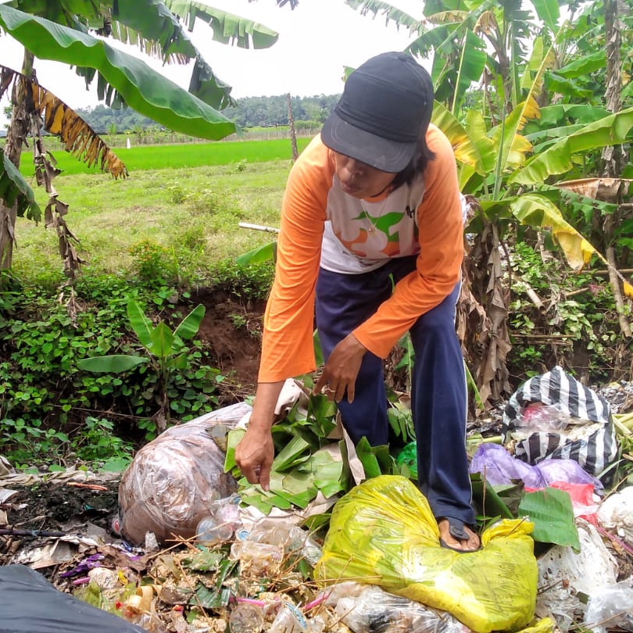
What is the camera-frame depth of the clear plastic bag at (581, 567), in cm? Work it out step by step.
Edge pixels: (604, 543), (536, 612)
Physical size across the line of sight ≈ 29.4 cm
Apparent size = sqrt((604 - 536)^2 + (612 - 543)^2) = 97 px
Focal length ≈ 680 px
Distance = focal length * physical size / apparent size = 680 * 29.4 / 97 = 206.1 cm
